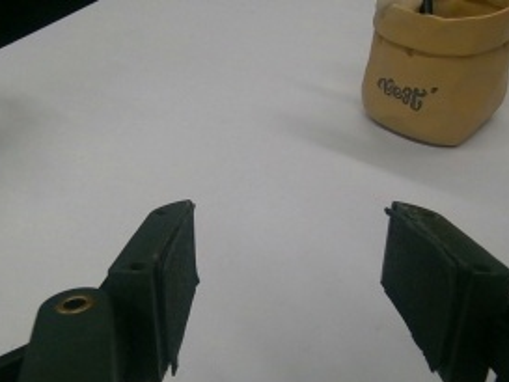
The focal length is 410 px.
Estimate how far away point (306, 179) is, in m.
0.248
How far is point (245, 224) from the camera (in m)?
0.232
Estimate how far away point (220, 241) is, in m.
0.226
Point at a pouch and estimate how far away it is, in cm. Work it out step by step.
Position in the image: (435, 77)
Edges: (372, 52), (508, 77)
Span in the image = √((508 - 372)² + (77 - 52)²) = 138 px
Physical span ≈ 7.5 cm
Distance = focal length · physical span / span in the image = 410 · 7.5 / 138 = 22.3 cm
